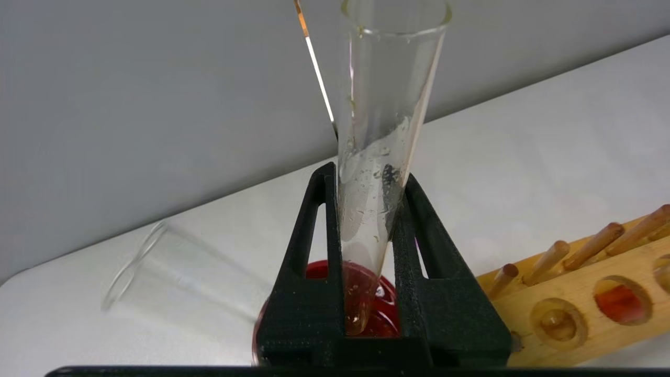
distance from camera to the surface at (181,200) in inches? Just the number. 13.3
How far apart, point to point, are the surface at (473,108) and the surface at (638,238) in inches? Just the number. 7.5
depth check: the surface at (473,108) vs the surface at (638,238), which is farther surface at (473,108)
What distance separates the surface at (118,76) from the camera in inches? Just the number. 8.9
